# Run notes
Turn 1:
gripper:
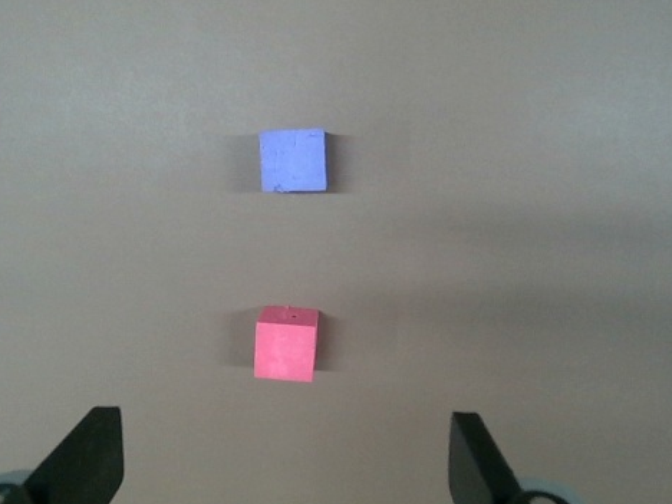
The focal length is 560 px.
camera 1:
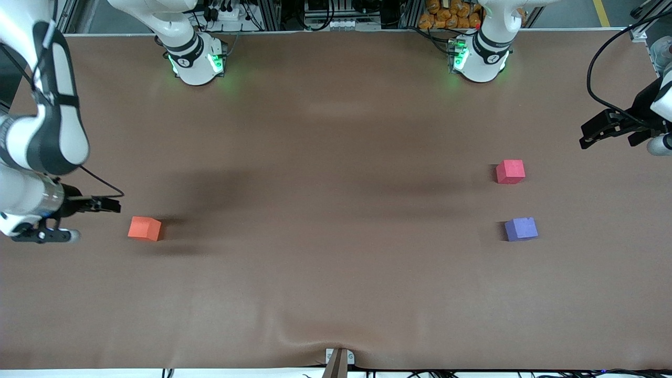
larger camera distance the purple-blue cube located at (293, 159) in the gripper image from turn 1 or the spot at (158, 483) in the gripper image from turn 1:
spot at (158, 483) in the gripper image from turn 1
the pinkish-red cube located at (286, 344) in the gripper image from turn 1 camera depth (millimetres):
559
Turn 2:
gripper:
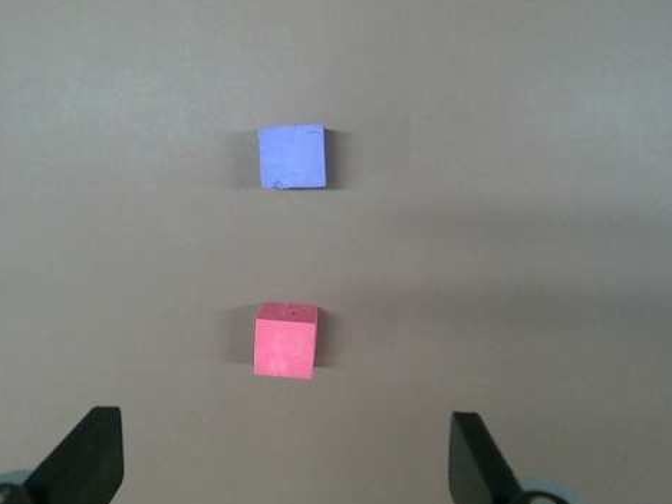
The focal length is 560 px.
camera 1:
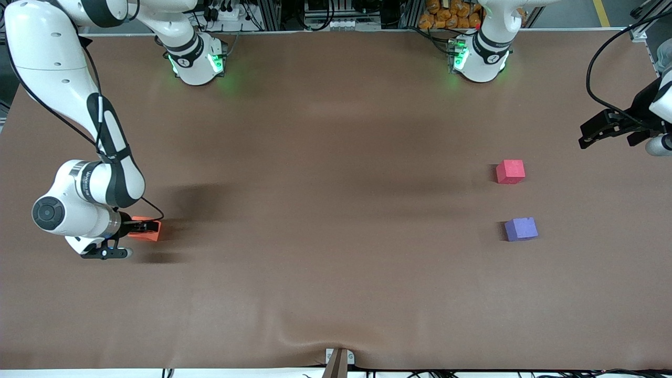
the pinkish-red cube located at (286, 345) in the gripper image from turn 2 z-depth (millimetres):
559
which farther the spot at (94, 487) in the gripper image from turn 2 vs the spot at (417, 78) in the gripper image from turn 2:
spot at (417, 78) in the gripper image from turn 2
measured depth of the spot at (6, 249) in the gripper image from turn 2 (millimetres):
603
